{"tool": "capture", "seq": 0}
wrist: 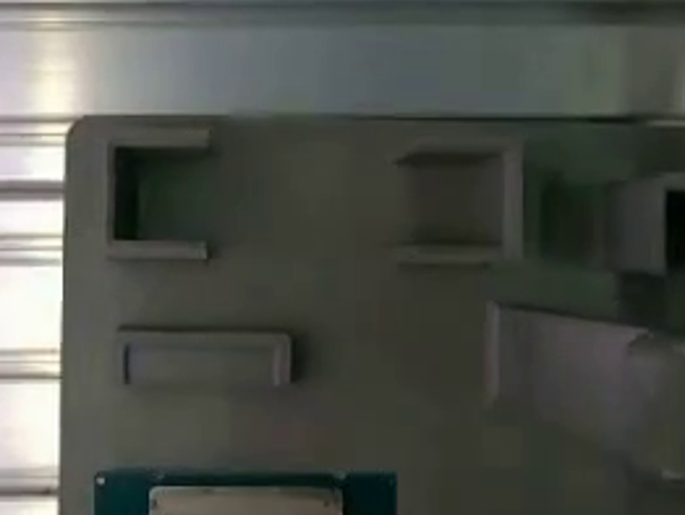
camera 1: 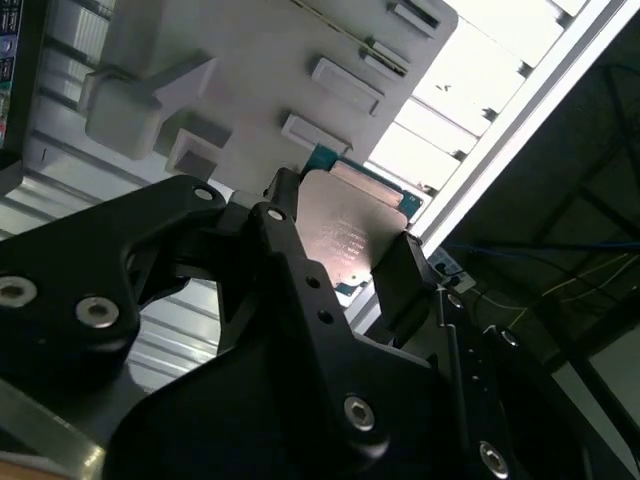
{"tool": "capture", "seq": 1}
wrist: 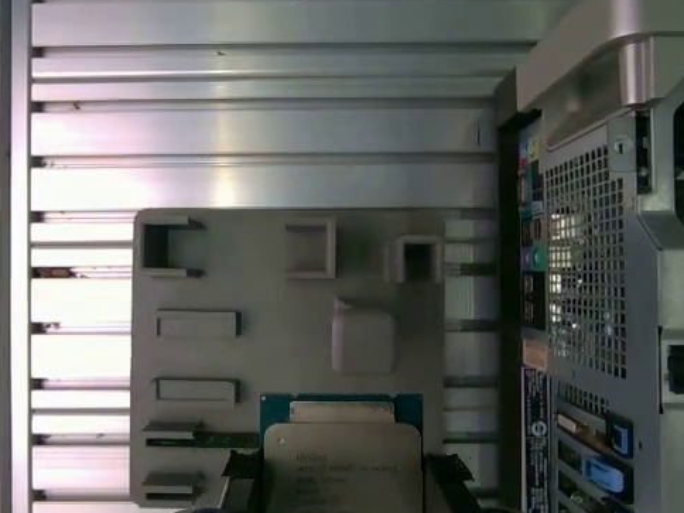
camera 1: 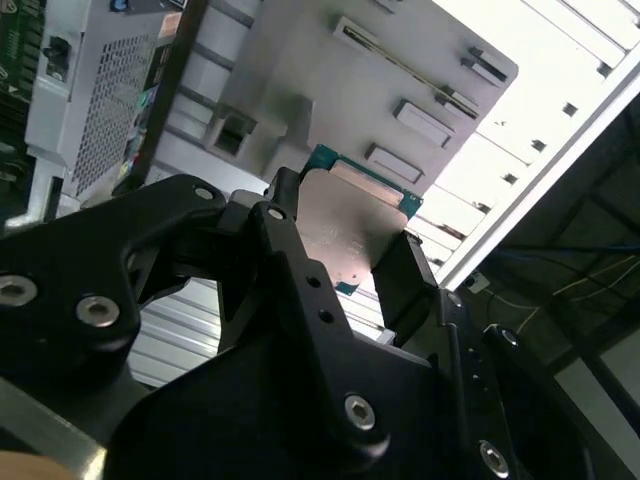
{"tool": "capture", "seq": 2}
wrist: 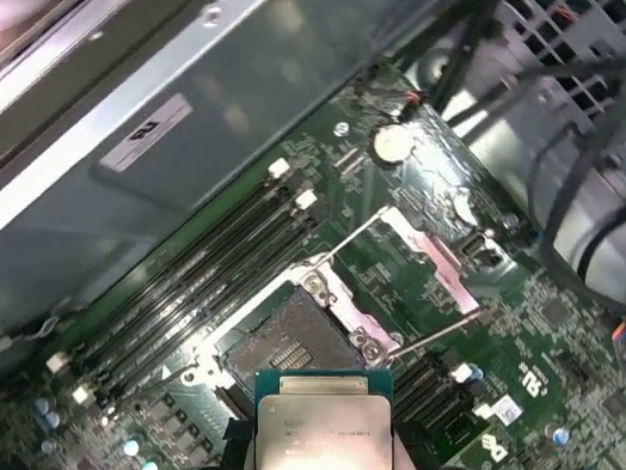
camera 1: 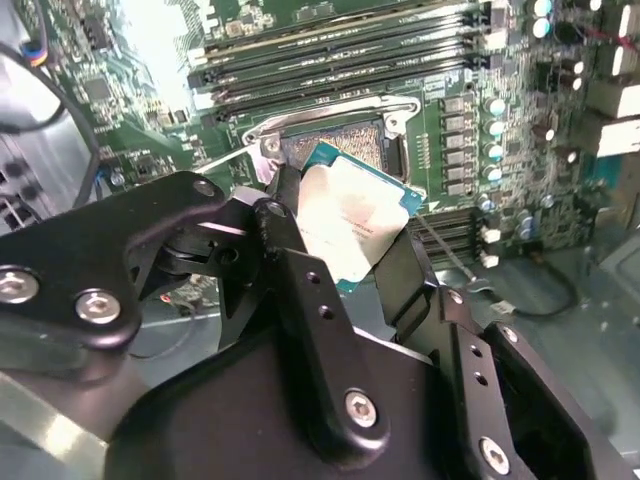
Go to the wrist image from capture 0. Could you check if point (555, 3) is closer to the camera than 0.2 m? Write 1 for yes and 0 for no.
0
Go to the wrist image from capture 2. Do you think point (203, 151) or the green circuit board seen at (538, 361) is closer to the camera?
Comparing point (203, 151) and the green circuit board seen at (538, 361), the smaller distance from the camera belongs to point (203, 151).
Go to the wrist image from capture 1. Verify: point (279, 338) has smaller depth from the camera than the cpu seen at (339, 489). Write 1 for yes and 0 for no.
0
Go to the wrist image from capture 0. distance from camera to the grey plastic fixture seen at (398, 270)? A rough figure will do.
The grey plastic fixture seen at (398, 270) is at a depth of 0.35 m.
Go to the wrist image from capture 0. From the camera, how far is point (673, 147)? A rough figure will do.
The picture puts point (673, 147) at a depth of 0.36 m.
